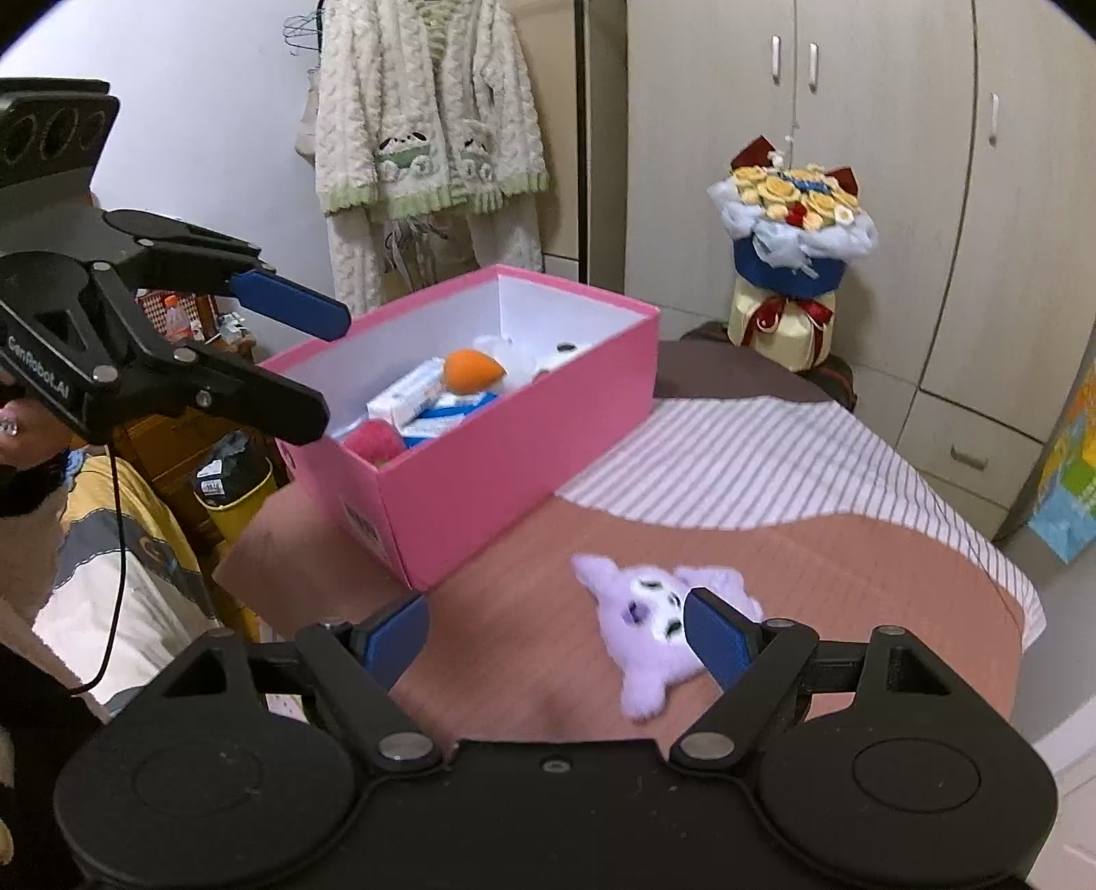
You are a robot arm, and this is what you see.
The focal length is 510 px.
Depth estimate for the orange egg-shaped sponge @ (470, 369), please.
433 millimetres

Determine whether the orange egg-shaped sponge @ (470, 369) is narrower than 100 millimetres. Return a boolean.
True

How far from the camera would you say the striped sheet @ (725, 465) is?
429 millimetres

